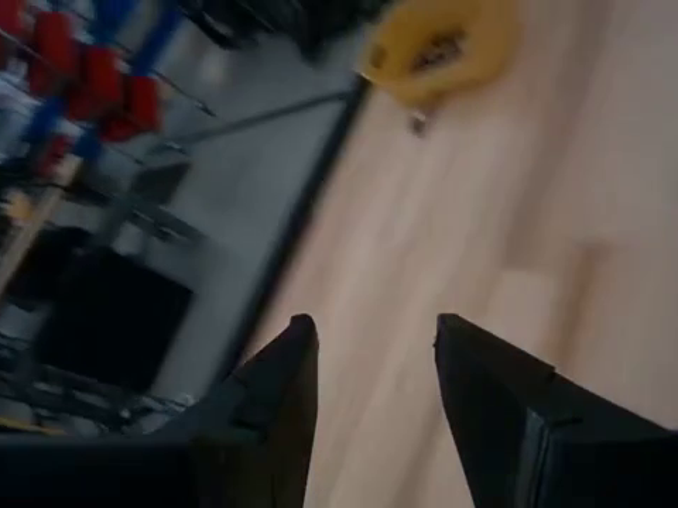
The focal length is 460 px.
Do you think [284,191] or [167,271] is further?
[167,271]

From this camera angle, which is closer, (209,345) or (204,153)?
(209,345)

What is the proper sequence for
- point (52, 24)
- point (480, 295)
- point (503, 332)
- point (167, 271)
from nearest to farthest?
point (503, 332) → point (480, 295) → point (167, 271) → point (52, 24)

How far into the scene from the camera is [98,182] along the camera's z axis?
247.7 cm

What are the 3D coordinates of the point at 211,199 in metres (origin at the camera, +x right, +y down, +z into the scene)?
(-0.847, -0.360, 3.005)

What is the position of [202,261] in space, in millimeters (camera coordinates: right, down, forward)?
(-795, 45, 2644)

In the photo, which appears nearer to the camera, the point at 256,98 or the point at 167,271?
the point at 167,271

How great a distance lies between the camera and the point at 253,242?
2356mm

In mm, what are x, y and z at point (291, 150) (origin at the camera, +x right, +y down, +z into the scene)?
(-268, -583, 2569)

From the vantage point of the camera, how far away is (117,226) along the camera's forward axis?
2.48m

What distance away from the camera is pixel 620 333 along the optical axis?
0.858 ft

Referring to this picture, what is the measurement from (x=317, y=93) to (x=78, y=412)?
219.3cm

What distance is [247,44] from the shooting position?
405.6 centimetres

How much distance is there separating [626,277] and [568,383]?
9.60 inches

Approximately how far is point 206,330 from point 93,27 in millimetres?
3344

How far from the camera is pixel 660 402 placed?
0.767 feet

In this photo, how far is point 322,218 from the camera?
1.705 ft

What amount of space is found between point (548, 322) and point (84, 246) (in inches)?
98.71

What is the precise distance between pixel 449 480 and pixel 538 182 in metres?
0.22

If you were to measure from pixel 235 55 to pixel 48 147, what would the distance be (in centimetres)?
217.3

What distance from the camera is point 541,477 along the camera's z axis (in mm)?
61

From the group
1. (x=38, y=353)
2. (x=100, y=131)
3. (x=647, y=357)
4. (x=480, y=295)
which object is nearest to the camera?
(x=647, y=357)

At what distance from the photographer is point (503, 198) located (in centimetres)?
36.3
